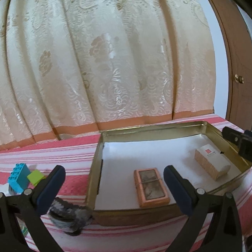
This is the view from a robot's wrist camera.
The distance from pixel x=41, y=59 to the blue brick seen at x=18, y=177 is 35 centimetres.
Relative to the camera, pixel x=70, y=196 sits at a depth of 17 centimetres.
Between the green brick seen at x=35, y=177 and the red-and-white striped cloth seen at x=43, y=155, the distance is 14 centimetres.
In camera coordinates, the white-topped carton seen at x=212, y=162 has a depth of 17 centimetres.
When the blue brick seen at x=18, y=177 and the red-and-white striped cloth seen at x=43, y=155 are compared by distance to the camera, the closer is the blue brick.
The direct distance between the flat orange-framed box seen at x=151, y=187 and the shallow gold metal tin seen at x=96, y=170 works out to 10 centimetres.
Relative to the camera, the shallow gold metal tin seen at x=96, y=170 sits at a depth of 19 centimetres.
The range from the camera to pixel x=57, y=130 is 37 centimetres.
